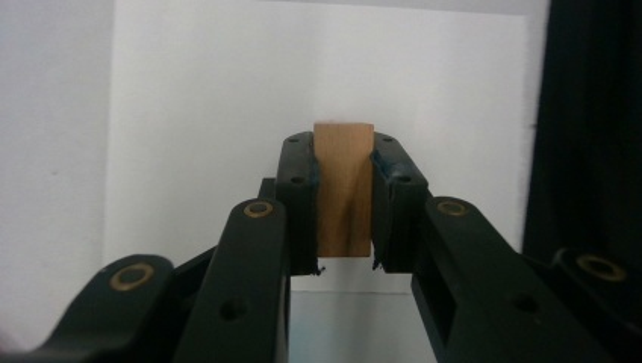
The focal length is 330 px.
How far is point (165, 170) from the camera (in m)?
0.119
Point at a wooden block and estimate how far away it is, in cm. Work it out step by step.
Location: (344, 139)
Opposite edges: (343, 124), (343, 256)
Apparent size = 256 − 124 = 132 px
Real size ≈ 3.9 cm
Depth = focal length × real size / apparent size = 330 × 3.9 / 132 = 9.8 cm
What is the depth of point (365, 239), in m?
0.099
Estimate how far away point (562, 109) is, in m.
0.118
